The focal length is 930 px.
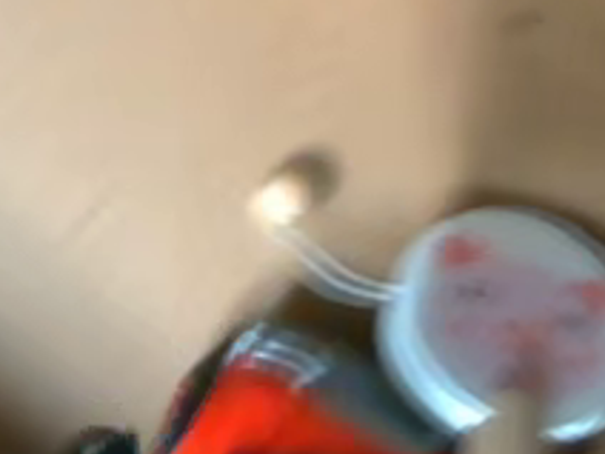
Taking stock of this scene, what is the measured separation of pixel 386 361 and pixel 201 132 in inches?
2.47

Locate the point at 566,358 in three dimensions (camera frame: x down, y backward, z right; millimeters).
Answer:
(25, -173, 50)

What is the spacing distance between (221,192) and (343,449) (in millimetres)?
63

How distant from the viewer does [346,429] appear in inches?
6.52

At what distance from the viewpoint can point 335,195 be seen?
0.20m

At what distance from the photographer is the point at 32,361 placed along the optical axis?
20.5 centimetres

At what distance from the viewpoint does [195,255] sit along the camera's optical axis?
0.662 ft

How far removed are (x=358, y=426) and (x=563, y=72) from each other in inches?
3.44

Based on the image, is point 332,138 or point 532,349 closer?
point 532,349

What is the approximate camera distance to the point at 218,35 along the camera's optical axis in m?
0.20

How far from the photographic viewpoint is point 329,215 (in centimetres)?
20.0

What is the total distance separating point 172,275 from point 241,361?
0.03m

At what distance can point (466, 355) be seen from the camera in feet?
0.56

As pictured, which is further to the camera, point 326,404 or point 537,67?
point 537,67

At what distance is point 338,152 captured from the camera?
0.650 ft

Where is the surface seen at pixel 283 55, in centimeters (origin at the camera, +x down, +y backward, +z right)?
(-3.6, -19.6, -0.3)

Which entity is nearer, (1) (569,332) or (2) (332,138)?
(1) (569,332)

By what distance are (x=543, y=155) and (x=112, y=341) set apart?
10.0 centimetres

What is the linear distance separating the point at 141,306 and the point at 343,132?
56 mm

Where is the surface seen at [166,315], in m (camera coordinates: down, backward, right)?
(0.018, -0.203, -0.028)

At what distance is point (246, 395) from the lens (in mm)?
169
